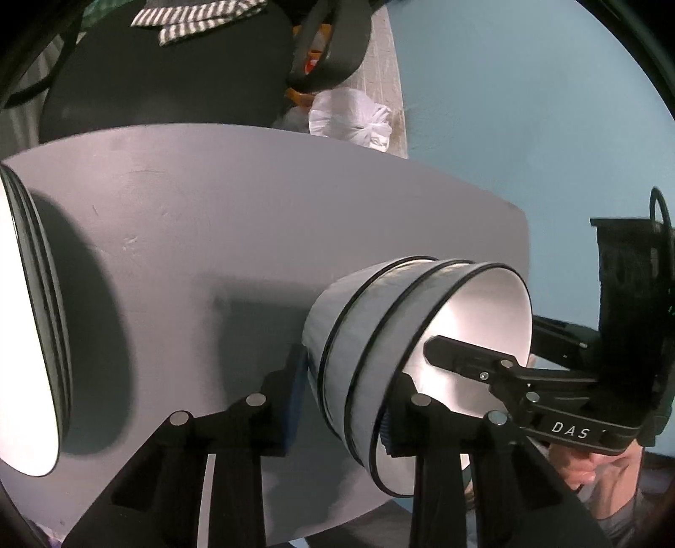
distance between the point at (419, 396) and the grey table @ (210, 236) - 12 centimetres
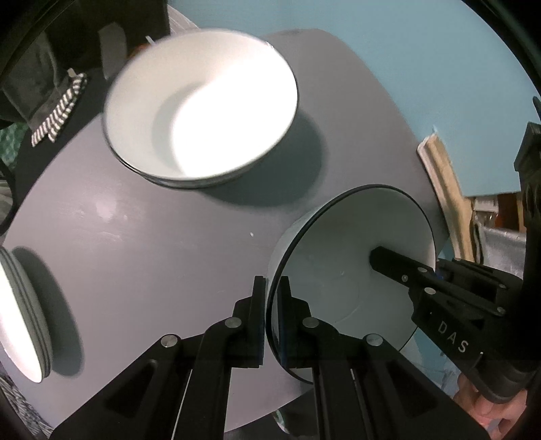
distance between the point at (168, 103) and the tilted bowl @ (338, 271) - 17 centimetres
